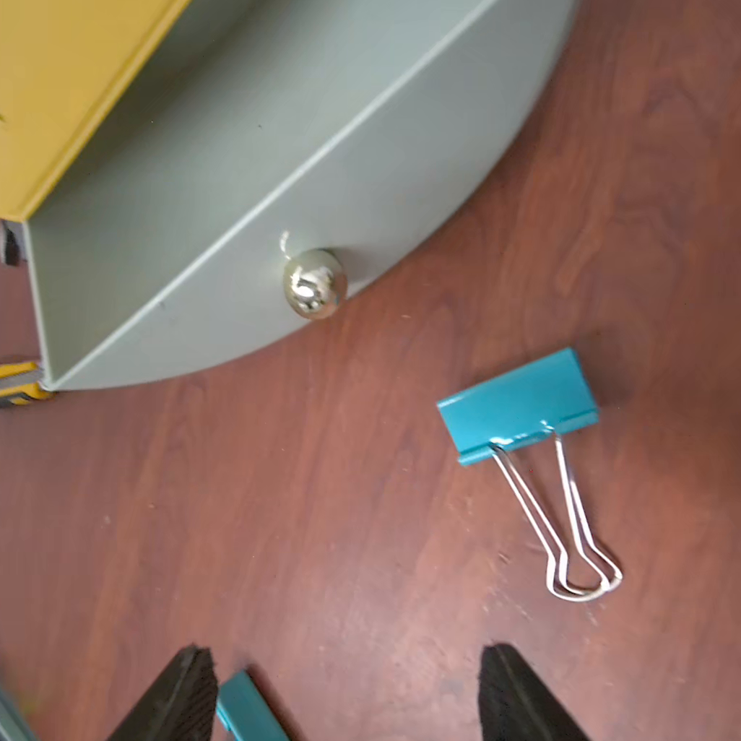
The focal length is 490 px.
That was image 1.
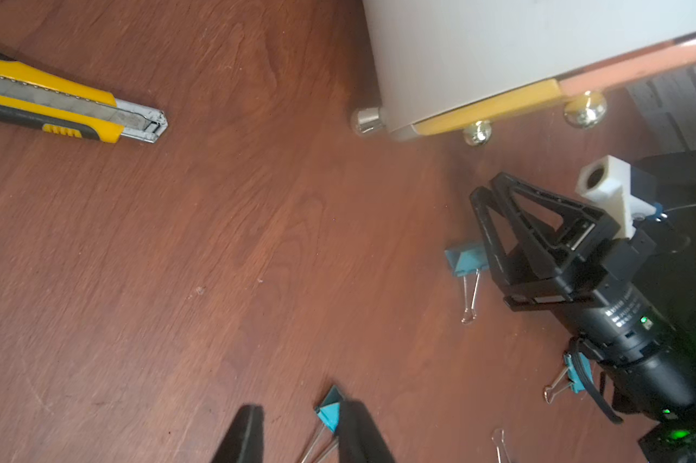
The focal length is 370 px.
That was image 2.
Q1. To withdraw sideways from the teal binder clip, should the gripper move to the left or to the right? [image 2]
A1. Left

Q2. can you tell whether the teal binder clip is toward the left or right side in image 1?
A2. Right

